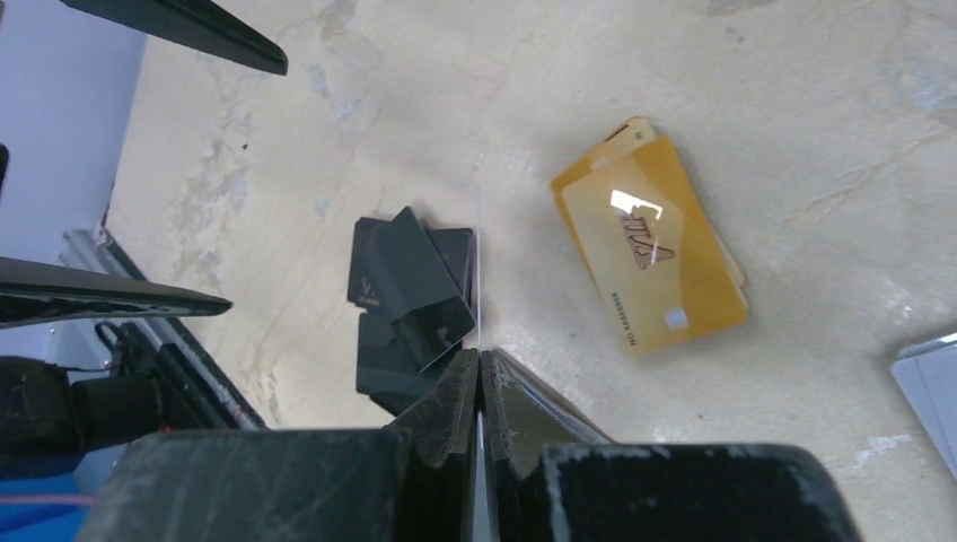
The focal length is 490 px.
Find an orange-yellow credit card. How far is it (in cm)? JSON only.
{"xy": [666, 273], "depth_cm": 21.1}
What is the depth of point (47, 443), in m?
0.367
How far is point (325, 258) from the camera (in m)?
0.350
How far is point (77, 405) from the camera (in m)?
0.399
